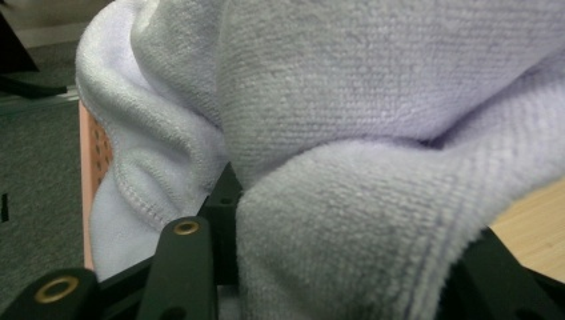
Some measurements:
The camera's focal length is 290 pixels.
the point at <21, 31> observed depth (cm): 121
sensor-to-point at <79, 282> distance (cm): 6
farther one between the point at <163, 275> and the point at <64, 64>: point at <64, 64>
farther from viewpoint the point at <197, 235> vs the point at <20, 218>: point at <20, 218>
measured depth of the point at <55, 176> (cm): 98
